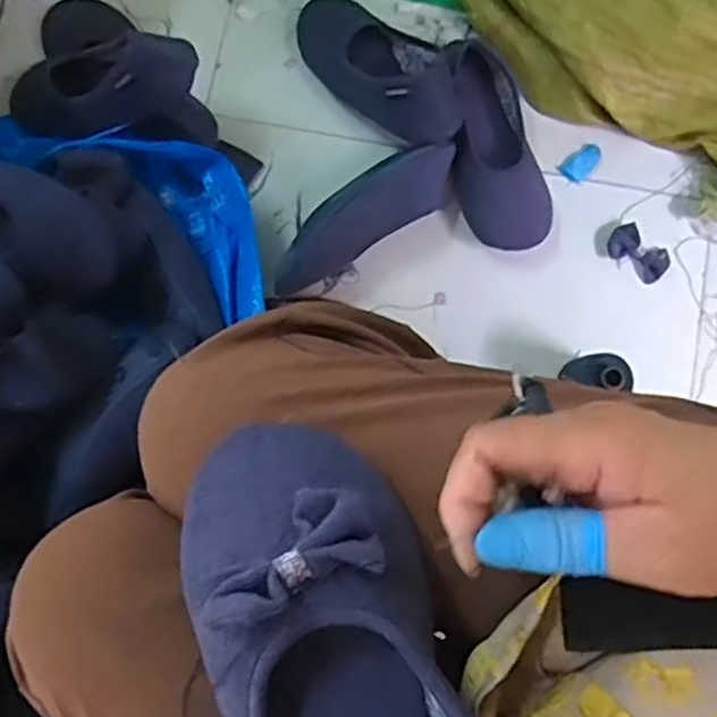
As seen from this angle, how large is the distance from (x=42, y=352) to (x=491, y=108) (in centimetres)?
55.1

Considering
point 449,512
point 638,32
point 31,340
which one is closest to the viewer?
point 449,512

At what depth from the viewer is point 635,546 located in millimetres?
242

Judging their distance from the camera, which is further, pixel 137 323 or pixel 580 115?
pixel 580 115

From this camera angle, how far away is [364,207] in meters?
0.80

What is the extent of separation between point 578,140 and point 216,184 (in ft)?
1.39

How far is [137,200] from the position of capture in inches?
31.15

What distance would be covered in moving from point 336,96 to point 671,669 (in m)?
0.75

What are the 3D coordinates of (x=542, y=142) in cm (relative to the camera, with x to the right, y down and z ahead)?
(21.6, -25.3, 87.9)

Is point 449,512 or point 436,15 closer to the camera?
point 449,512

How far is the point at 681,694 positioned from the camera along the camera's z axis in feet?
0.91

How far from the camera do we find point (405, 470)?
13.41 inches

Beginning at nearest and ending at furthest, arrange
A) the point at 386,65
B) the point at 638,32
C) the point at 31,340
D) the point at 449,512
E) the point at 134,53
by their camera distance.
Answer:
the point at 449,512, the point at 31,340, the point at 134,53, the point at 638,32, the point at 386,65

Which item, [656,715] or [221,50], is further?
[221,50]

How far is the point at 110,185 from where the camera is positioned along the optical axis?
0.78m

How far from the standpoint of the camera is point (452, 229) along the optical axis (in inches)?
34.00

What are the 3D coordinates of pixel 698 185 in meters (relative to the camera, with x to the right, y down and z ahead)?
(0.399, -0.203, 0.880)

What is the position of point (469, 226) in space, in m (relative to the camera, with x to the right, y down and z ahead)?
(0.126, -0.151, 0.857)

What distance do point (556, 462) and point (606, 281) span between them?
66.2cm

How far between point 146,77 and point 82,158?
0.11m

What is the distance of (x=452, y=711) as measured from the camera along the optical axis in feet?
0.90

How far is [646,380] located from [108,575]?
667 millimetres

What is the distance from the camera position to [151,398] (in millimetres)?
383
